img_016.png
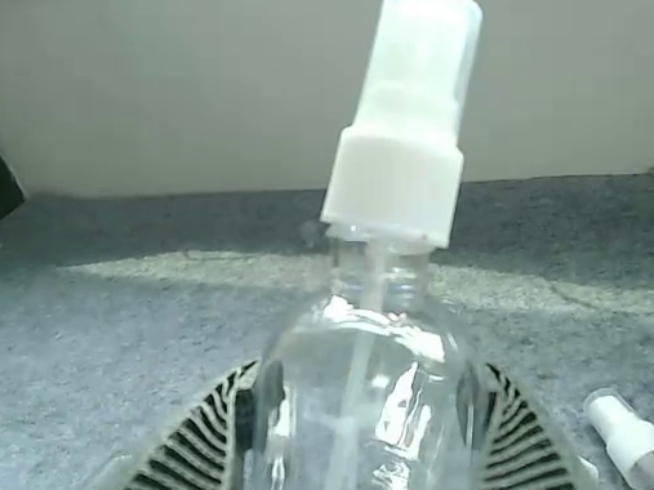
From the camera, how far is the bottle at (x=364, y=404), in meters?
The depth of the bottle at (x=364, y=404) is 0.093 m.
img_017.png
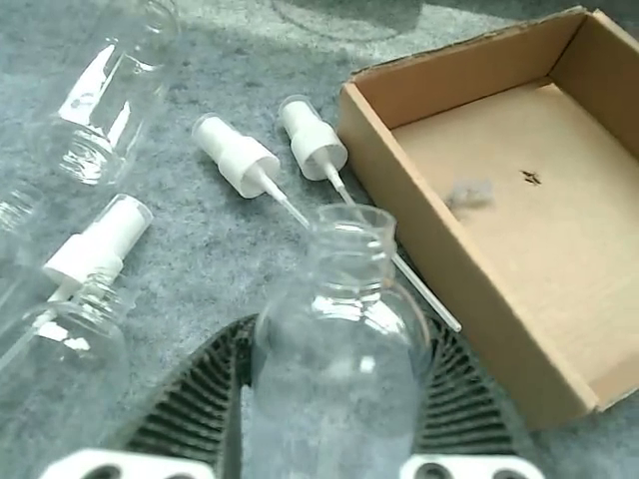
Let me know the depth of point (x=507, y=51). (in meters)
Point (x=507, y=51) is at a depth of 0.230 m.
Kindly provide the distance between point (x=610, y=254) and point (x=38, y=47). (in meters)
The segment joining point (x=610, y=254) and point (x=38, y=47) has a length of 0.308 m.
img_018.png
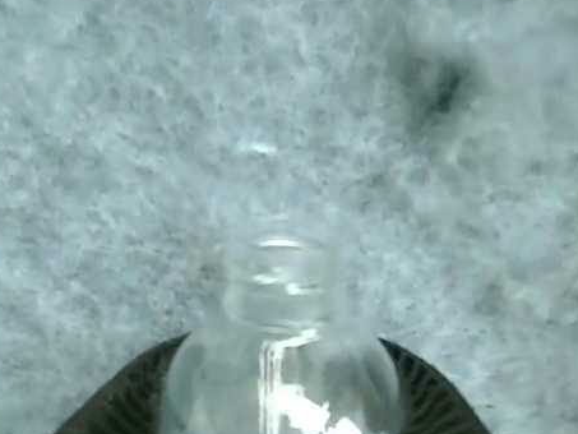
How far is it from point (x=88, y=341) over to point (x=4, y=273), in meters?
The Euclidean distance from point (x=88, y=341) to point (x=4, y=273) measures 0.021 m.
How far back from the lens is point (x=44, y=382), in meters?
The camera's distance to point (x=44, y=382) comes out to 0.118 m.
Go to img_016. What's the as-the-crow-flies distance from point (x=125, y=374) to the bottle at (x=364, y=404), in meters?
The straight-line distance between point (x=125, y=374) and the bottle at (x=364, y=404) is 0.324 m.
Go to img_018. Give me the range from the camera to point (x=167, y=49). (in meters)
The camera's distance to point (x=167, y=49) comes out to 0.101 m.
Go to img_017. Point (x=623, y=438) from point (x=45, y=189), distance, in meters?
The Euclidean distance from point (x=623, y=438) to point (x=45, y=189) measures 0.256 m.
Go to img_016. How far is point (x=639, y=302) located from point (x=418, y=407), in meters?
Measured point to point, point (x=639, y=302) and point (x=418, y=407) are 0.263 m apart.
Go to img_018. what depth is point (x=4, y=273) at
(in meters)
In camera coordinates, point (x=4, y=273) has a depth of 0.111 m.
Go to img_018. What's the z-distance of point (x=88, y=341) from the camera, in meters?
From the lens, point (x=88, y=341) is about 0.116 m away.
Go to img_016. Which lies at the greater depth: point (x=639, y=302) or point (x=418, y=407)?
Given point (x=639, y=302) and point (x=418, y=407), the farther one from the lens is point (x=639, y=302).
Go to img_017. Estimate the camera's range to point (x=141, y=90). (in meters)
From the lens, point (x=141, y=90) is about 0.233 m away.
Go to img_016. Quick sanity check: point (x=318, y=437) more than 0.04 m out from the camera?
Yes.
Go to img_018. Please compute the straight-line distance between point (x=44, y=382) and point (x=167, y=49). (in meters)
The vector from point (x=44, y=382) to point (x=167, y=49) has a length of 0.072 m.
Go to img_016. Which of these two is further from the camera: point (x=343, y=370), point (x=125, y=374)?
Between point (x=343, y=370) and point (x=125, y=374), the one lying at greater depth is point (x=125, y=374).
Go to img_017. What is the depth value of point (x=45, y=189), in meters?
Along the camera's viewing axis, point (x=45, y=189) is 0.199 m out.
